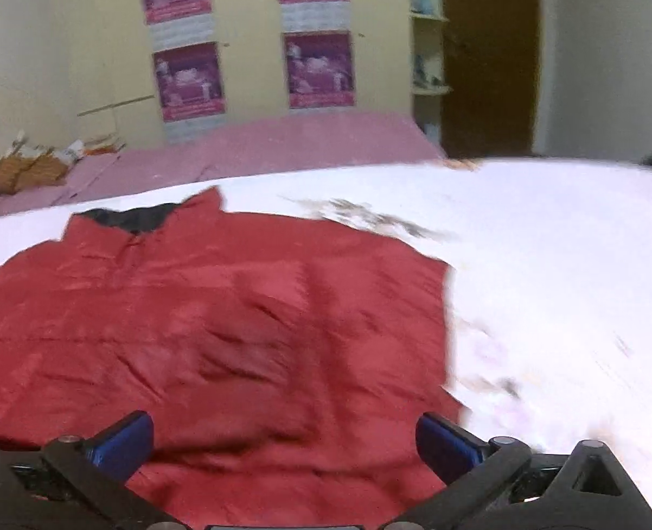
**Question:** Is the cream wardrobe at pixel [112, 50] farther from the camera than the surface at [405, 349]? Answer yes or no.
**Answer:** Yes

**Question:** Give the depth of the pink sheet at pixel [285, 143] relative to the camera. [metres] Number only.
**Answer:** 1.71

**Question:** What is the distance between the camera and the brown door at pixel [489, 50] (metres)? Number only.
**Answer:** 2.47

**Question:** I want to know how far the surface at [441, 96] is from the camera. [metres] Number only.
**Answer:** 2.66

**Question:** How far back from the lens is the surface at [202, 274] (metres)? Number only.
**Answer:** 0.32

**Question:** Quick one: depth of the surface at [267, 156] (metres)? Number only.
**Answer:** 1.60

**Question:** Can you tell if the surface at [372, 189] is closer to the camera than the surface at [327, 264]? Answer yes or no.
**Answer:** No

